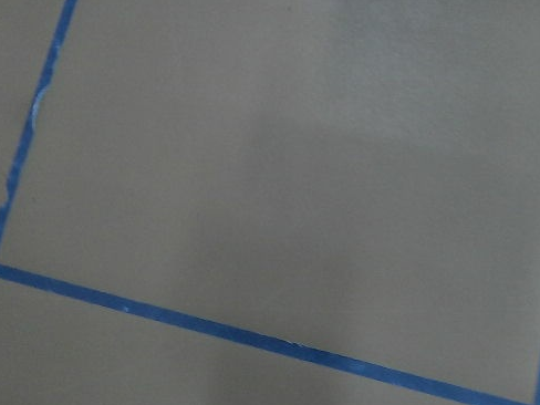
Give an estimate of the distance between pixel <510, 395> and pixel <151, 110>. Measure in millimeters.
327

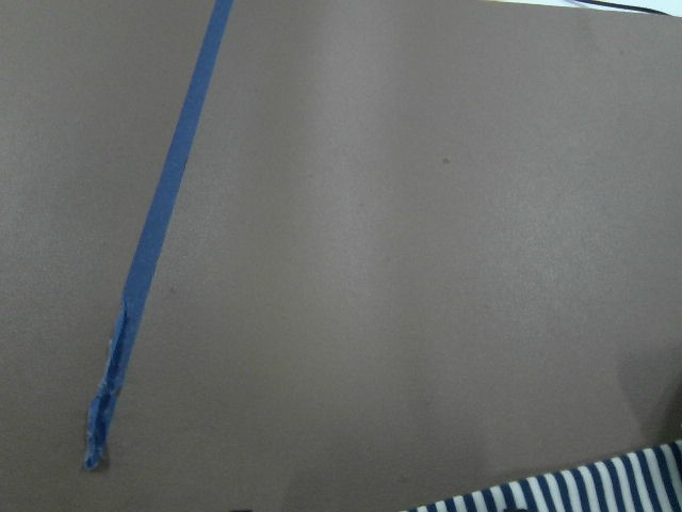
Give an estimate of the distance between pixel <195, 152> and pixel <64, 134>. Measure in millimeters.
63

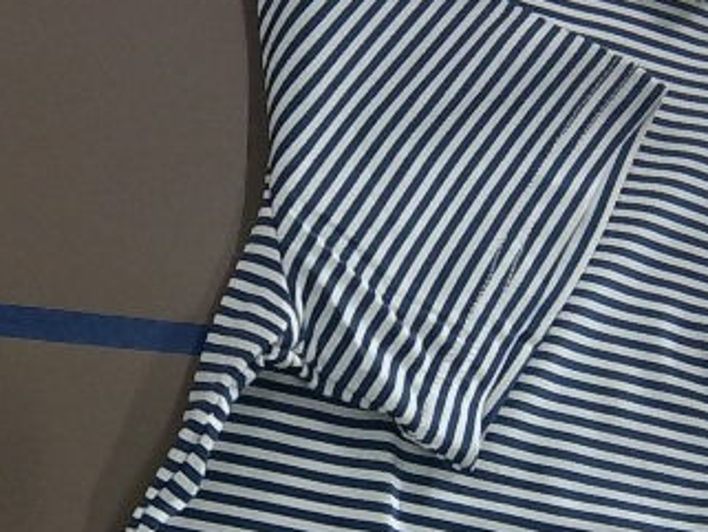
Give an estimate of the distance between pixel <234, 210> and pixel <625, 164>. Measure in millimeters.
145

